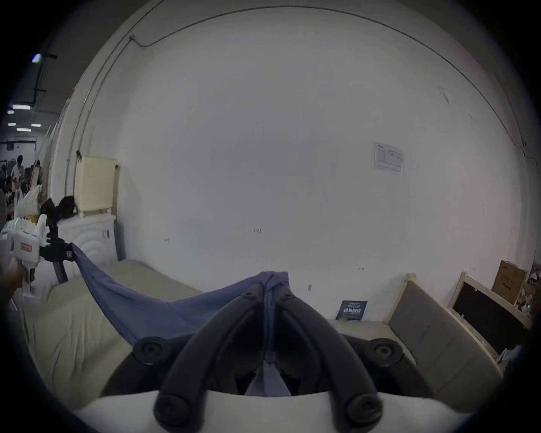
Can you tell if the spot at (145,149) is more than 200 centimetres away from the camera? no
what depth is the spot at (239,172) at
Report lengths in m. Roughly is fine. 0.84 metres
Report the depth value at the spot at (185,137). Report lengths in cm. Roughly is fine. 86 centimetres
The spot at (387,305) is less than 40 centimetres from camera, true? no
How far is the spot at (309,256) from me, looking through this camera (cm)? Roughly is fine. 83 centimetres
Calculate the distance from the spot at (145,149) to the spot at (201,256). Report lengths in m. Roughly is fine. 0.94 metres
